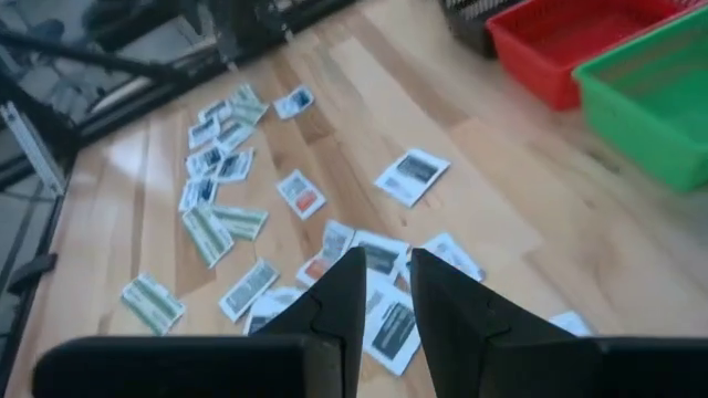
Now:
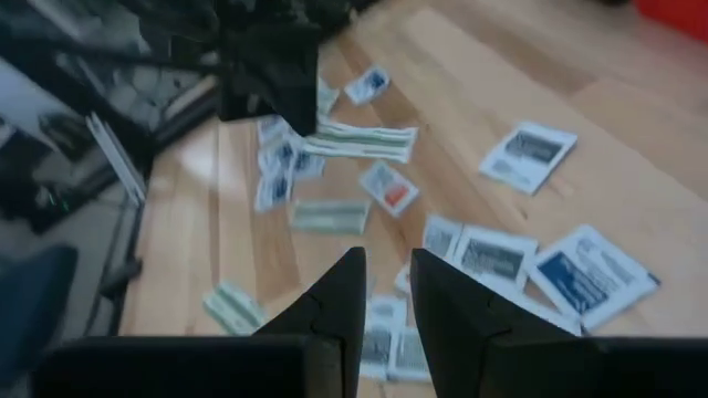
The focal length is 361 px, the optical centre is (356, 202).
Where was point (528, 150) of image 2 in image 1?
[413, 171]
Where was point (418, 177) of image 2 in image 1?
[326, 187]
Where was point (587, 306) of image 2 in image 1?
hidden
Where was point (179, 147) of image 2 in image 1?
[107, 143]
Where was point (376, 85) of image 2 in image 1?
[301, 104]
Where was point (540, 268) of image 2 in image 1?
[408, 264]
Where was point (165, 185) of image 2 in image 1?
[88, 181]
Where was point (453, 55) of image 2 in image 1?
[367, 84]
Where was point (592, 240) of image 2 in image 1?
[447, 244]
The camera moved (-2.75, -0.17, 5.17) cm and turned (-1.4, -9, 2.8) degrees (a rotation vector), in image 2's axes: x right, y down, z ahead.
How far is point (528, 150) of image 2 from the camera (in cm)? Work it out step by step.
Match in image 1: (413, 171)
Lens distortion: small
Corrected for the turn = (413, 171) rotated by (1.4, 9, -2.8) degrees = (471, 156)
Disparity in x = 471 - 528 = -57 px
Pixels from centre = 471 - 356 = 115 px
Depth = (focal length * move right - pixels from centre * move ahead) / disparity = (361 * (-2.75) - 115 * 5.17) / (-57) = (-992.75 - 594.55) / (-57) = -1587.3 / (-57) = 27.8 cm
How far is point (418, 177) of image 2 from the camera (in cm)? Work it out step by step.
Match in image 1: (326, 187)
Lens distortion: small
Corrected for the turn = (326, 187) rotated by (1.4, 9, -2.8) degrees = (382, 178)
Disparity in x = 382 - 418 = -36 px
Pixels from centre = 382 - 356 = 26 px
Depth = (focal length * move right - pixels from centre * move ahead) / disparity = (361 * (-2.75) - 26 * 5.17) / (-36) = (-992.75 - 134.42) / (-36) = -1127.17 / (-36) = 31.3 cm
